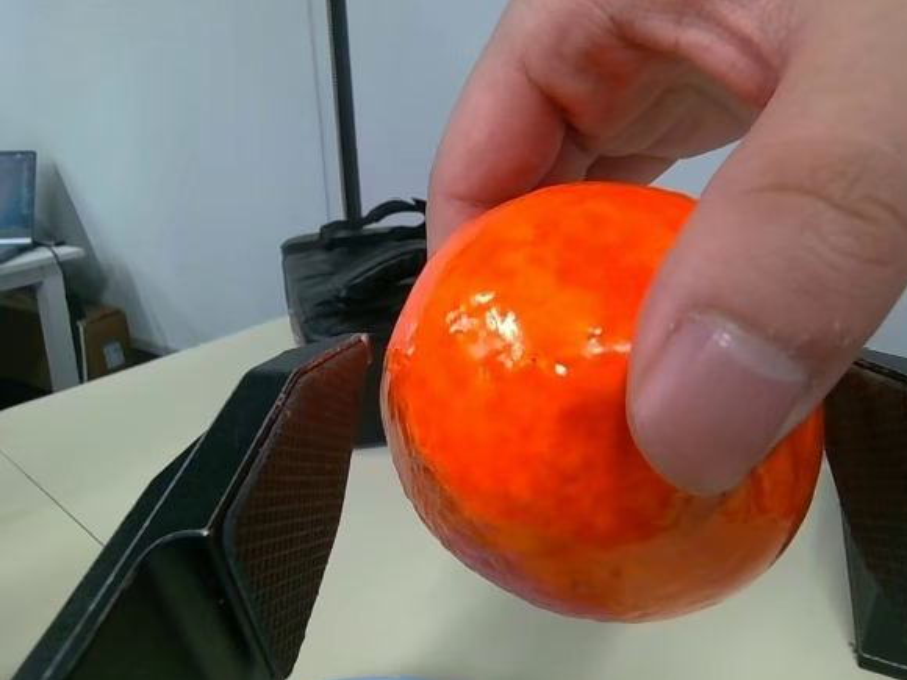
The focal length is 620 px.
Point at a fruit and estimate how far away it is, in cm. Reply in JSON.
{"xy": [519, 463], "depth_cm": 7.5}
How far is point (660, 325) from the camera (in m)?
0.066
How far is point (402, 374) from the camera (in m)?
0.088
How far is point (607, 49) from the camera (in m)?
0.108
